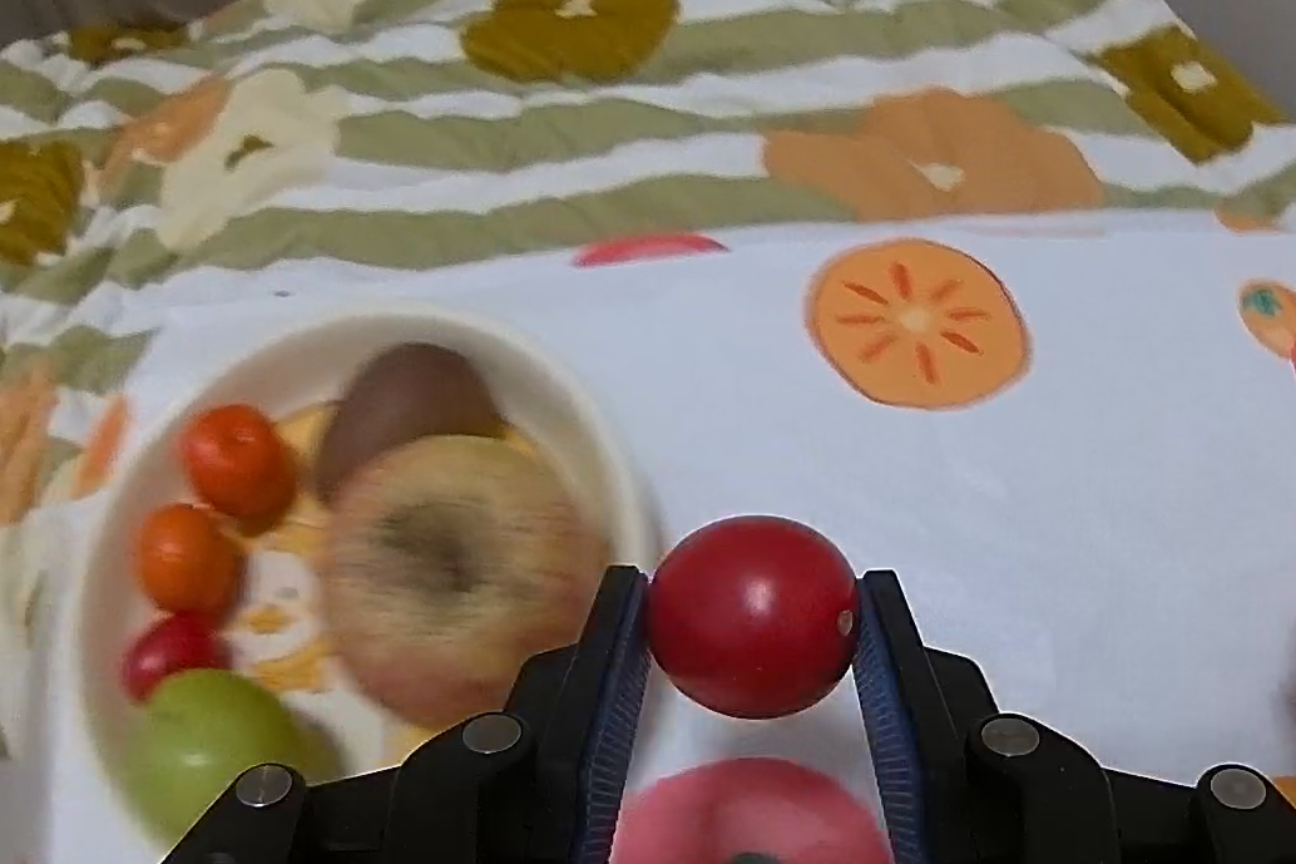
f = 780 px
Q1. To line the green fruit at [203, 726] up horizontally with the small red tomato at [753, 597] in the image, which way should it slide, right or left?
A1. right

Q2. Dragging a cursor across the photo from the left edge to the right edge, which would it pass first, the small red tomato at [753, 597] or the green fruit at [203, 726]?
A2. the green fruit

